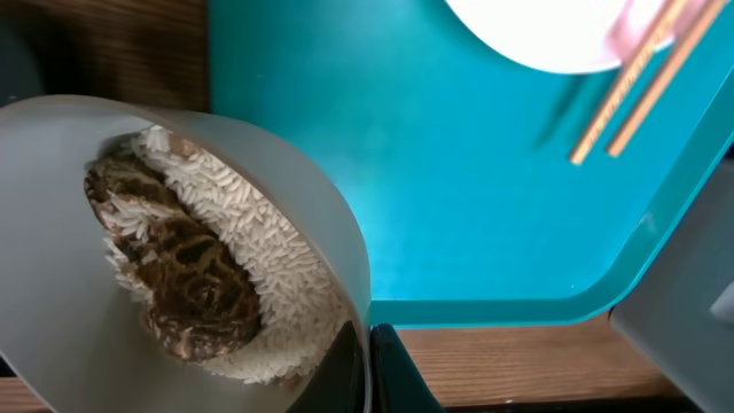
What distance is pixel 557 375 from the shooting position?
36.3 cm

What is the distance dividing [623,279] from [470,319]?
0.126 metres

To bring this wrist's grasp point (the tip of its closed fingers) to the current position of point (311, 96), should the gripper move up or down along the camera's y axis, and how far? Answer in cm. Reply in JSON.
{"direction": "up", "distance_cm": 8.9}

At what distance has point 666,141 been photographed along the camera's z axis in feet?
0.775

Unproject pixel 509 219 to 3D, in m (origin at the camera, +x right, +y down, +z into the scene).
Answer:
(0.094, 0.008, 0.247)

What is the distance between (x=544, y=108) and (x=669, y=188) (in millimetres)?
123

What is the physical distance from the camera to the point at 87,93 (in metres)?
0.168

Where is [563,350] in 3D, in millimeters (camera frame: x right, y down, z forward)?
(182, 133, 344)

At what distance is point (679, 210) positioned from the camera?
25.2 centimetres

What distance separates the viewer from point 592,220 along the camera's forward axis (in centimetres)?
26.0

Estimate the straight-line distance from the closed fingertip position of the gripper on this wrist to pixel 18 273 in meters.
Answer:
0.105

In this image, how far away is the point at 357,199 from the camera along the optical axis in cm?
22.0

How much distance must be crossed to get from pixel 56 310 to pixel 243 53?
12.2 centimetres

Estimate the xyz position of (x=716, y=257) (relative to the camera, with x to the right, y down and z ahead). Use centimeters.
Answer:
(23.5, 3.4, 24.9)

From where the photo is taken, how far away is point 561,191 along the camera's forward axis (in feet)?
0.794

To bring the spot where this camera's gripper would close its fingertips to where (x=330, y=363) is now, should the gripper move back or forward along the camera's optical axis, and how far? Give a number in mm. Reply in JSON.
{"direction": "back", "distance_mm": 25}

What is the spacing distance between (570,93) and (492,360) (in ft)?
0.766

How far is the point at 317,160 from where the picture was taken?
0.667ft

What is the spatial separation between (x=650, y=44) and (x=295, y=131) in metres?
0.173

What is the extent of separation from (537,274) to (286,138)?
209mm

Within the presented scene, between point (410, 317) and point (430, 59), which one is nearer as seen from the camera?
point (430, 59)

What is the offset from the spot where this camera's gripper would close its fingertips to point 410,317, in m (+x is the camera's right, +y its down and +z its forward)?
(0.030, 0.043, 0.166)

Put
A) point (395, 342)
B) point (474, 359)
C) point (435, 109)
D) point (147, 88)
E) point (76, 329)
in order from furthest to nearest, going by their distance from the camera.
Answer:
1. point (474, 359)
2. point (435, 109)
3. point (147, 88)
4. point (76, 329)
5. point (395, 342)

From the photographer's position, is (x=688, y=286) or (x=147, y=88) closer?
(x=147, y=88)

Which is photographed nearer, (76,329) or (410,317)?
(76,329)

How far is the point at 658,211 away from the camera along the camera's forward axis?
259mm

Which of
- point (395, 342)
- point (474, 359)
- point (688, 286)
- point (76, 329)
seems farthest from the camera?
point (474, 359)
